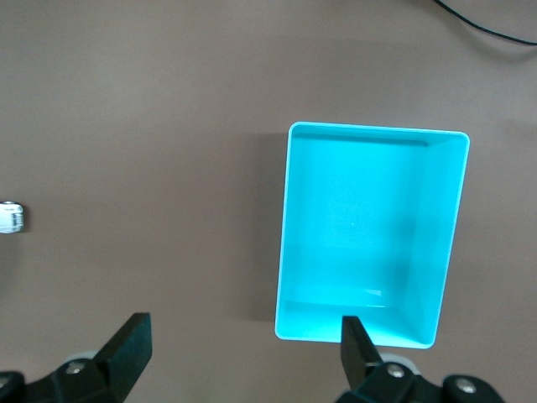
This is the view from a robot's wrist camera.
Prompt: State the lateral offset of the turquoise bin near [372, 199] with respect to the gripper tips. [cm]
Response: Right: 18.6cm.

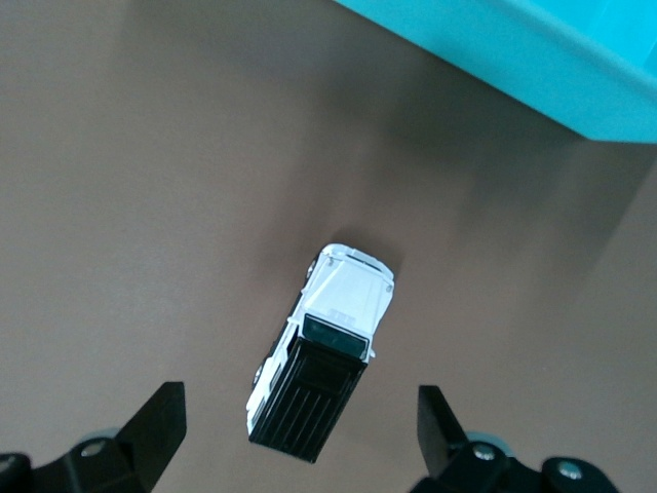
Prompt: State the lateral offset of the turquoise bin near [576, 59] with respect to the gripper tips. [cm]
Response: Right: 10.9cm.

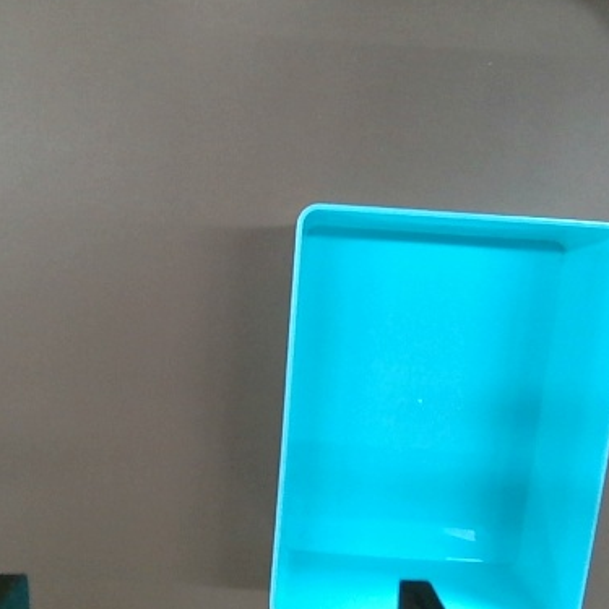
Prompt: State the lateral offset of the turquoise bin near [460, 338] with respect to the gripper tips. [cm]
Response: Right: 18.8cm.

